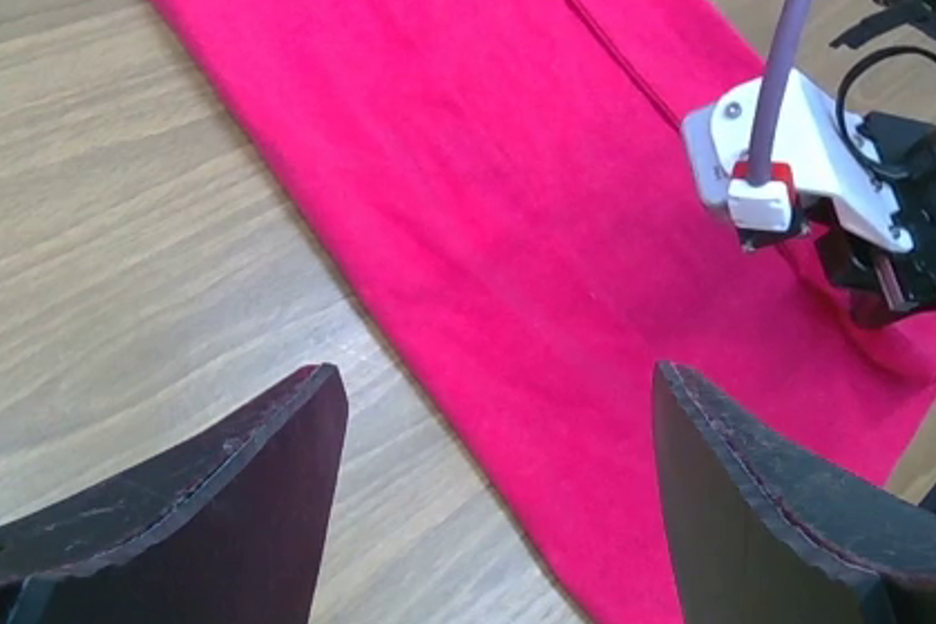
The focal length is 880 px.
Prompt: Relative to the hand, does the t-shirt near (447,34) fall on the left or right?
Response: Looks like left.

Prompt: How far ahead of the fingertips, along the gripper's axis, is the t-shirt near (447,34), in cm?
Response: 27.1 cm forward.

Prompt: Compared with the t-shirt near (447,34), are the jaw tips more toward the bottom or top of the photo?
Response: The jaw tips are closer to the bottom edge than the t-shirt near (447,34).

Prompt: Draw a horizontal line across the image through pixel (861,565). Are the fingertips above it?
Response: Yes.

